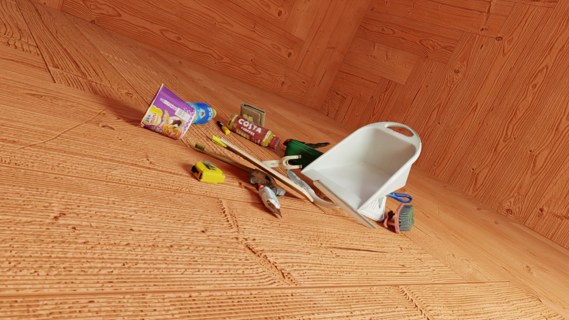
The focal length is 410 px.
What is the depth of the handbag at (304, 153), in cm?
128.7
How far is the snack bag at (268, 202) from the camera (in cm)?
80.3
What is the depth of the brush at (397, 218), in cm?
106.9
